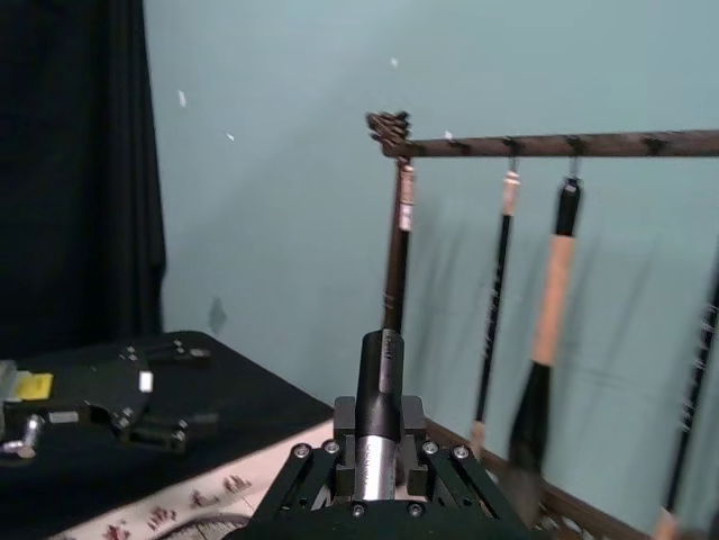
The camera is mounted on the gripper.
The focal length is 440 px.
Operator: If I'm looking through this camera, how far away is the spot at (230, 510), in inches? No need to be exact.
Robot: 16 in
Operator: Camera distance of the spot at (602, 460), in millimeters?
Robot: 379 mm
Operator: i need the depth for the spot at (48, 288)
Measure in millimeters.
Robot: 869 mm
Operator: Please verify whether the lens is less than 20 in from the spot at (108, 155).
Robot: nope
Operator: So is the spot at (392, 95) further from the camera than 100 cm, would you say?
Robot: nope
